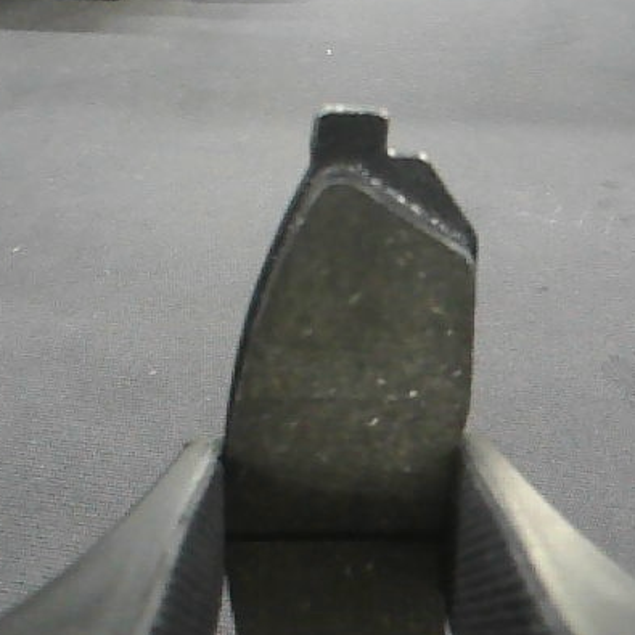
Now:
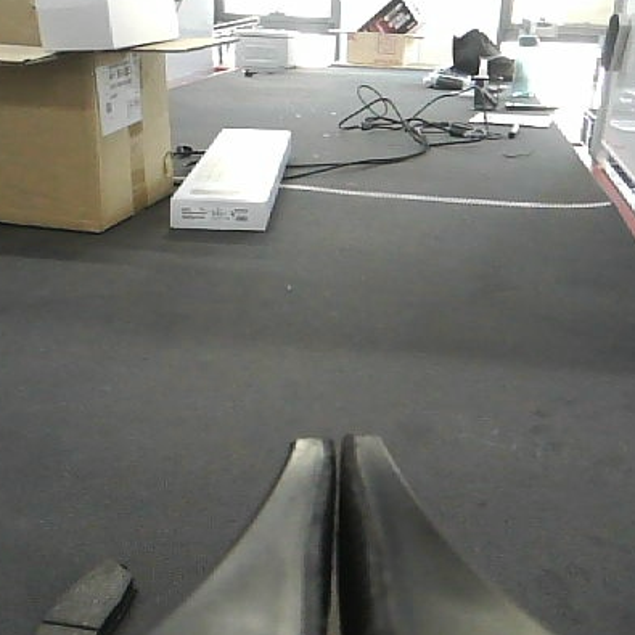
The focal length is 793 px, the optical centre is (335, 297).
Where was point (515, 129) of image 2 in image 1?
out of view
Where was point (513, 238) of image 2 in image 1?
out of view
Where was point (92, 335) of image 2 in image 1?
[119, 118]
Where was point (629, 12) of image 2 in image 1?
out of view
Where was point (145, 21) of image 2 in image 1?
out of view
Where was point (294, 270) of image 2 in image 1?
[334, 31]
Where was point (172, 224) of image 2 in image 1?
out of view
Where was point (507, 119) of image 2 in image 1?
out of view
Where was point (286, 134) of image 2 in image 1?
out of view
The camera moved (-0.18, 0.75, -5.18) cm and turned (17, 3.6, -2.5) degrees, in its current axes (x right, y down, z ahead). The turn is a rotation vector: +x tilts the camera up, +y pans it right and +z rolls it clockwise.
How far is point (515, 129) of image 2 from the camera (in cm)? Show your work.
Same point in image 1: out of view, so can't triangulate
Depth by eye ≈ 200.3 cm
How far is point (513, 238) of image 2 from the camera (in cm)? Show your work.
Same point in image 1: out of view, so can't triangulate
Depth by eye ≈ 116.2 cm
